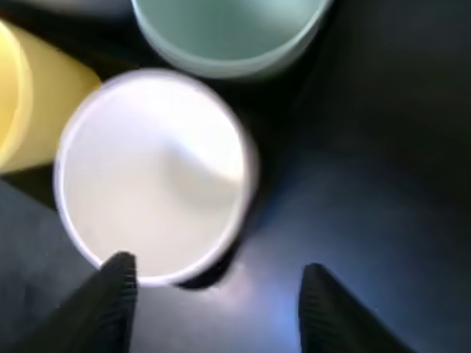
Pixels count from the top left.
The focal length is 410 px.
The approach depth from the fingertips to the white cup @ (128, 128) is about 0.069 m.
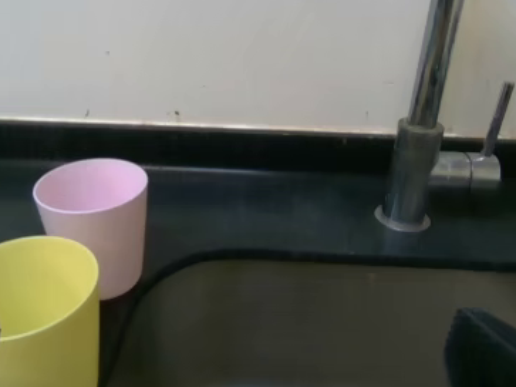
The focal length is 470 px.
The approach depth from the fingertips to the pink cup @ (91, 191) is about 0.231 m.
